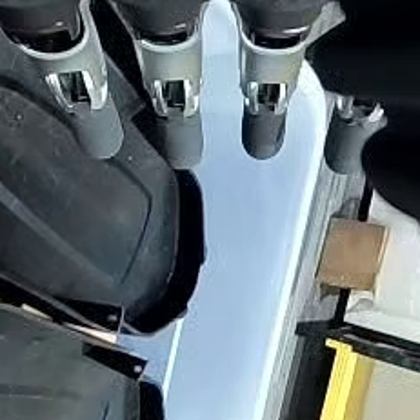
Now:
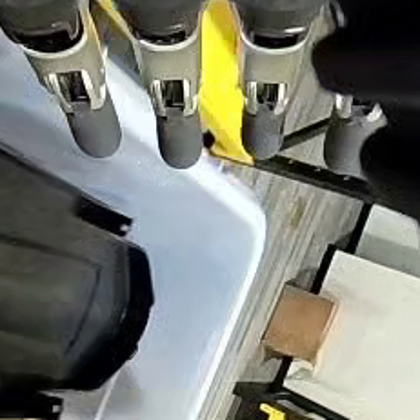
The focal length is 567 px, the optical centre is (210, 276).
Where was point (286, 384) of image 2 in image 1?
[347, 318]
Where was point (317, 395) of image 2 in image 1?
[380, 324]
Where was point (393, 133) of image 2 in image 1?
on the gripper
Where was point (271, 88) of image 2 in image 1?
on the gripper
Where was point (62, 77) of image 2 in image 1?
on the gripper
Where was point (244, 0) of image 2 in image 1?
on the gripper
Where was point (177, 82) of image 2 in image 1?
on the gripper
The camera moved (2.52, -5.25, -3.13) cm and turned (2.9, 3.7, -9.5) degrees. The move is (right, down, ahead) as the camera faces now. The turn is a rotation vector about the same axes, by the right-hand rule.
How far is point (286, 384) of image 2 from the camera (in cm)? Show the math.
Same point in image 1: (347, 318)
Lens distortion: small
Corrected for the turn = (347, 318) rotated by (-2.9, -3.7, 9.5) degrees = (299, 365)
Parallax in y = 365 - 384 = -19 px
Pixels from centre = 365 - 276 = 89 px
Depth = (focal length × move down - pixels from centre × move ahead) / parallax = (567 × (-5.25) - 89 × (-3.13)) / (-19) = (-2976.75 - (-278.57)) / (-19) = -2698.18 / (-19) = 142.0 cm
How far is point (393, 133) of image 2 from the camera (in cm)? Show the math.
Same point in image 1: it moves with the camera, so can't triangulate
Depth ≈ 6.5 cm
